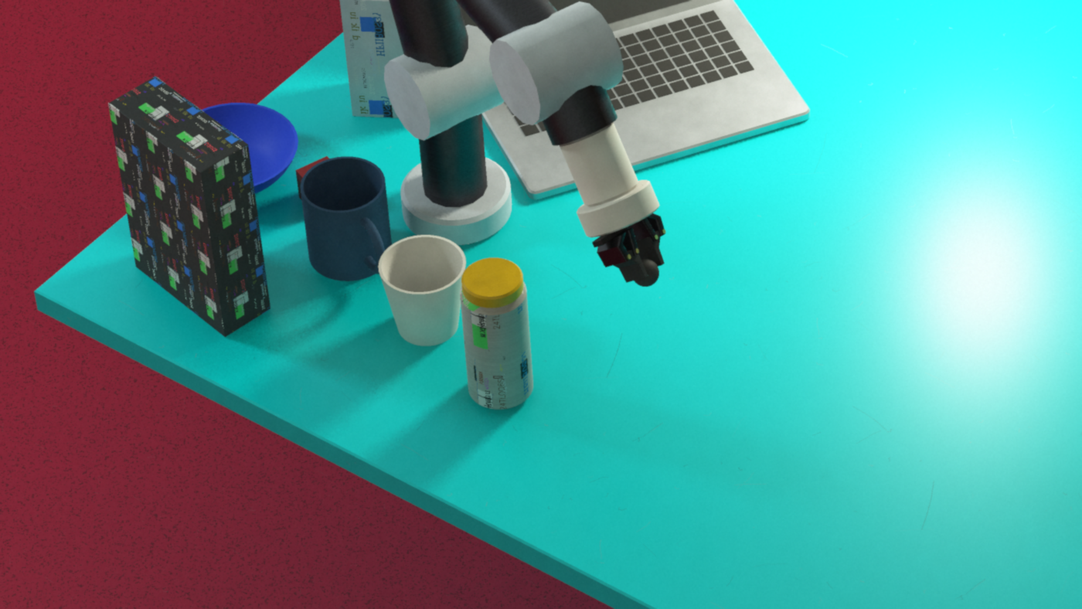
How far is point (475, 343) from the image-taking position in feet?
11.791

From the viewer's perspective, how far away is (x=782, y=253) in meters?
3.799

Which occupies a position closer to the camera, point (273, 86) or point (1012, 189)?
point (1012, 189)

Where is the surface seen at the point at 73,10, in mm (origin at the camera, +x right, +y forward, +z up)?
(-641, 5118, 404)

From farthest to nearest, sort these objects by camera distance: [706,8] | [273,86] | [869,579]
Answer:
[273,86]
[706,8]
[869,579]

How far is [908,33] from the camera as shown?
13.273ft

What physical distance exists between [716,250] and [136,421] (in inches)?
39.42

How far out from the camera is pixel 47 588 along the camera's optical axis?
4.330 m

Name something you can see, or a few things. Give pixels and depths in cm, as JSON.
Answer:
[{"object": "mug", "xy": [345, 217], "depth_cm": 374.2}, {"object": "box", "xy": [190, 205], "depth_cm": 365.3}]

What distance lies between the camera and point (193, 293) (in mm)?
3753

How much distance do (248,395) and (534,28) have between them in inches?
19.56

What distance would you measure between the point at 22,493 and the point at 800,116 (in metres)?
1.110

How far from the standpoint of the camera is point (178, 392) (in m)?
4.557

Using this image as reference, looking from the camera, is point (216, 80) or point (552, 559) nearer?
point (552, 559)

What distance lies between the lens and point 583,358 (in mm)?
3700

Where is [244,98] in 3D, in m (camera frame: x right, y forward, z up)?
(-0.394, 4.962, 0.274)

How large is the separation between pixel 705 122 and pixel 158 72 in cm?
128.2

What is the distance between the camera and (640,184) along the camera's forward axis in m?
3.518
